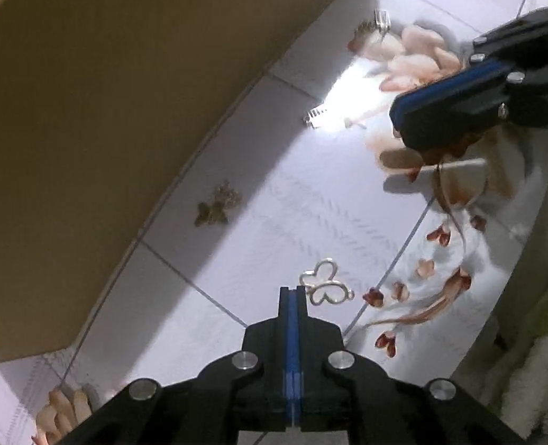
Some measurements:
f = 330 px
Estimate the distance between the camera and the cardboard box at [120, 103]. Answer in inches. 3.4 in
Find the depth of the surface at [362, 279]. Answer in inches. 5.1 in
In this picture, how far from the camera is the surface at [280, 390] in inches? 2.9 in
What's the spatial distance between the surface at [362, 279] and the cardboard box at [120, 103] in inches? 4.4 in
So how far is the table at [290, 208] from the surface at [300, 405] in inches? 3.3 in
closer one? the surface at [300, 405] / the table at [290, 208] The surface at [300, 405]
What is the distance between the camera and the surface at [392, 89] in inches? 5.5 in
